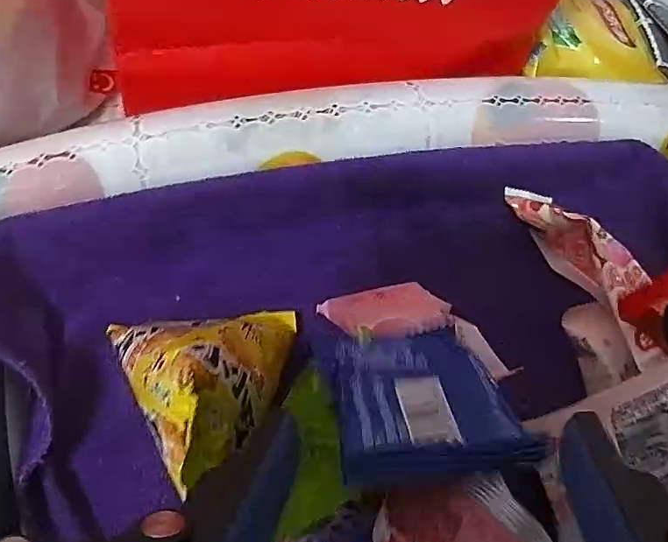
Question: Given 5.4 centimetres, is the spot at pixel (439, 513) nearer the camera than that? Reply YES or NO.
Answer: NO.

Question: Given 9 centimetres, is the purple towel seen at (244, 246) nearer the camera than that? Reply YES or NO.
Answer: NO.

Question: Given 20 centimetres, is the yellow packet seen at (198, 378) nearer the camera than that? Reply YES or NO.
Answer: YES.

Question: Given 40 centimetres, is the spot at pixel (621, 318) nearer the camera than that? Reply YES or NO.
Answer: YES.

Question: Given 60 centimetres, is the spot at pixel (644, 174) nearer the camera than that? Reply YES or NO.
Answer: YES.

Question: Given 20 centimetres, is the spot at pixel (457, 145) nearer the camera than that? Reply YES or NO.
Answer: NO.

